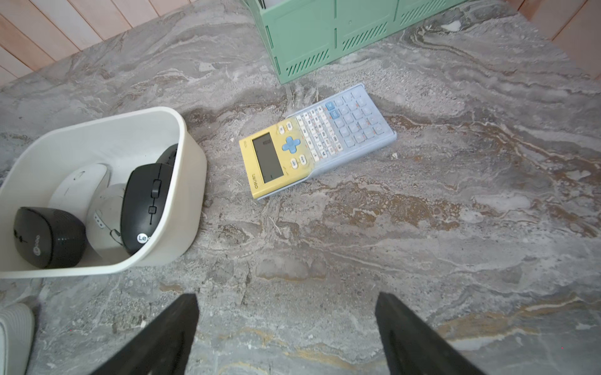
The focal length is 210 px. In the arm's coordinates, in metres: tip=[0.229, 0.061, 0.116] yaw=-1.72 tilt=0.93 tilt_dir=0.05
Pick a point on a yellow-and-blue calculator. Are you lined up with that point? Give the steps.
Yellow-and-blue calculator: at (317, 140)
Going straight down, the gripper lands at: (320, 298)
Gap right in the picture: about 0.008 m
Gap up in the picture: about 0.149 m
Picture right, in the arm's axes = (cos(yaw), sin(yaw)) = (cos(-1.72), sin(-1.72)) = (-0.149, -0.989)
Picture up, in the arm's axes = (-sin(yaw), cos(yaw)) = (0.989, -0.149)
Move = gap right * picture right + gap up * picture up = 0.008 * (-0.149, -0.989) + 0.149 * (0.989, -0.149) = (0.146, -0.030) m
Goal = tip + move = (0.229, 0.061) + (0.146, -0.030) = (0.375, 0.031) m
Length of the move = sqrt(0.146^2 + (-0.030)^2) = 0.149 m
Lined up (within 0.02 m)? 0.149 >= 0.02, so no
